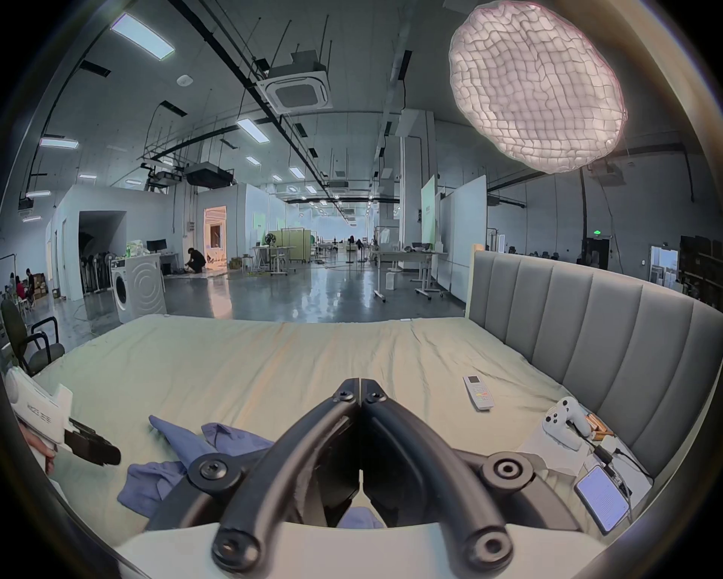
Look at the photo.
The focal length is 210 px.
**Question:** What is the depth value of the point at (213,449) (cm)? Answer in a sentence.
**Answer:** From the lens, the point at (213,449) is about 27.0 cm away.

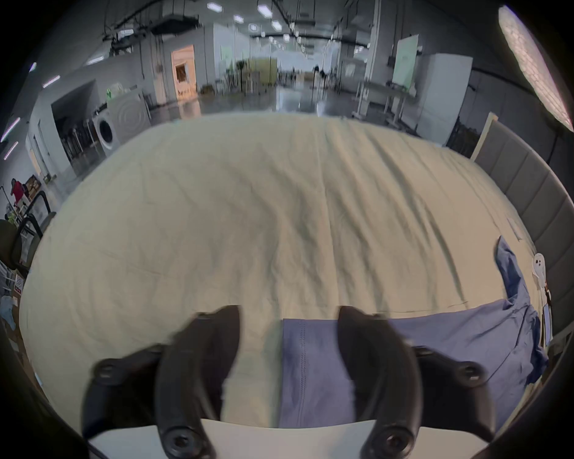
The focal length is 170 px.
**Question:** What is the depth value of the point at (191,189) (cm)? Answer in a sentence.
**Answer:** From the lens, the point at (191,189) is about 27.3 cm away.

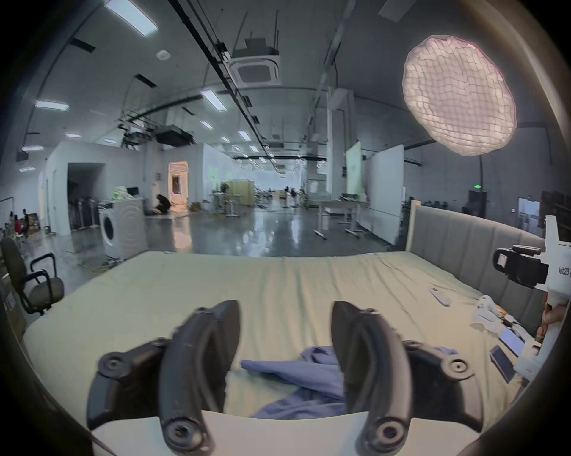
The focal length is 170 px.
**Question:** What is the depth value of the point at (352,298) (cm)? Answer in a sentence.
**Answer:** From the lens, the point at (352,298) is about 59.8 cm away.

